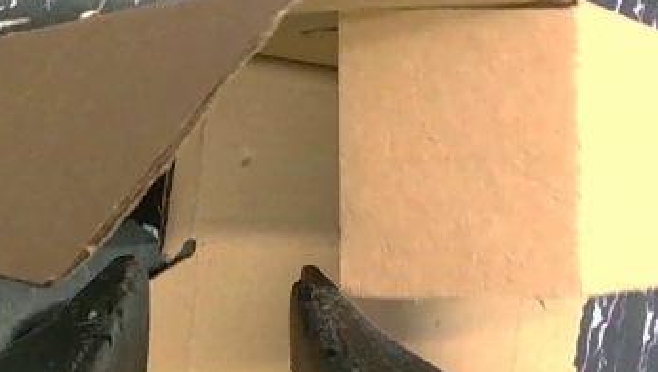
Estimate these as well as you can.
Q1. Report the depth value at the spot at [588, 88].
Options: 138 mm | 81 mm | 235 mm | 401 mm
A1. 138 mm

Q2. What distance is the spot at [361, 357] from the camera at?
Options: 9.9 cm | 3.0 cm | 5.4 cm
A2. 9.9 cm

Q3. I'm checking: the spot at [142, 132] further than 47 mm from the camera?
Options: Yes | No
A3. Yes

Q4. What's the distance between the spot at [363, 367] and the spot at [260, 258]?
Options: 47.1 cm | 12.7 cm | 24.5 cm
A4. 12.7 cm

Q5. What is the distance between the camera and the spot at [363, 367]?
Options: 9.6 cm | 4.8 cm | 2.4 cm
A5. 9.6 cm

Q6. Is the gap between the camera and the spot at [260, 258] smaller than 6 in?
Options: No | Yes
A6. No

